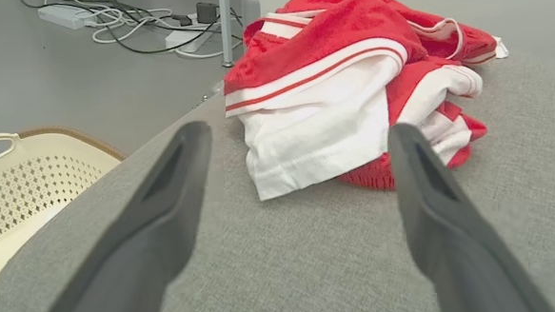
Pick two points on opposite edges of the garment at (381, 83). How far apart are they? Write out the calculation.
Real size ≈ 17.2 cm
Edge pixels: (227, 100), (475, 74)
Size in pixels = √((475 - 227)² + (100 - 74)²) = 249 px
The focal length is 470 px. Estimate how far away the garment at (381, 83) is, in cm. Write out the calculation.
Depth = focal length × real size / size in pixels = 470 × 17.2 / 249 = 32.5 cm
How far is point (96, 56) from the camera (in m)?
1.418
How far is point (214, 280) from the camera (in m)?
0.252
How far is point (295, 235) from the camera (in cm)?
27.2
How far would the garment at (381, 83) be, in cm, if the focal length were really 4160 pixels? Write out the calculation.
Depth = focal length × real size / size in pixels = 4160 × 17.2 / 249 = 287.4 cm
